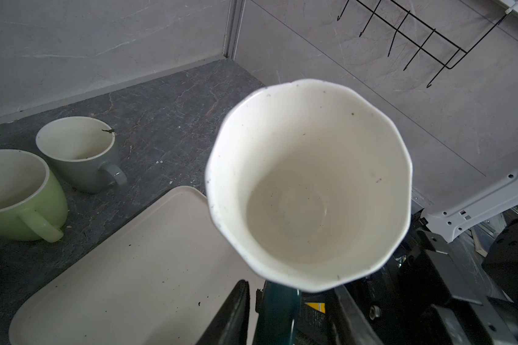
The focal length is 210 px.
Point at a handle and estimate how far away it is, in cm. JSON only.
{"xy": [274, 335], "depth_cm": 8.6}
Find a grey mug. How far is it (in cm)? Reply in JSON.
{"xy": [74, 140], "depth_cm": 31.2}
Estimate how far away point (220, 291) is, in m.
0.343
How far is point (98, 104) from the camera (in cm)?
44.8
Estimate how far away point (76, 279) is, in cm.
28.4
